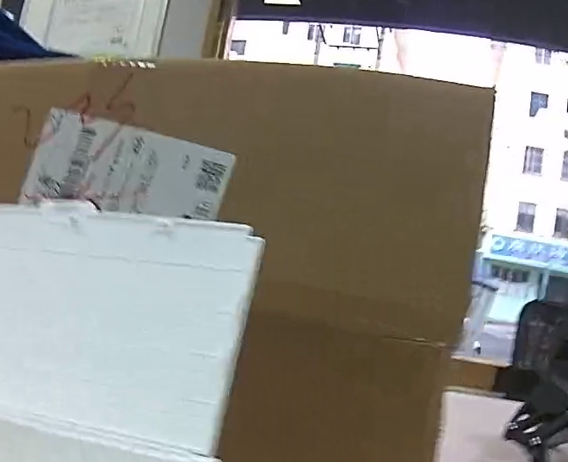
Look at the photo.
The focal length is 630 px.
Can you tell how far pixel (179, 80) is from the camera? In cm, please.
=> About 37.6 cm.
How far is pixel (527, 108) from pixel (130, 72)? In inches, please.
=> Approximately 152.2 in.
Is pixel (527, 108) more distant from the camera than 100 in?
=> yes
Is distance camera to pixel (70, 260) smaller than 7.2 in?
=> no
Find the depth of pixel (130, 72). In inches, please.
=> I'd say 15.1 in.
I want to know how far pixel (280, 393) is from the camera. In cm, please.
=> Around 34.5 cm.
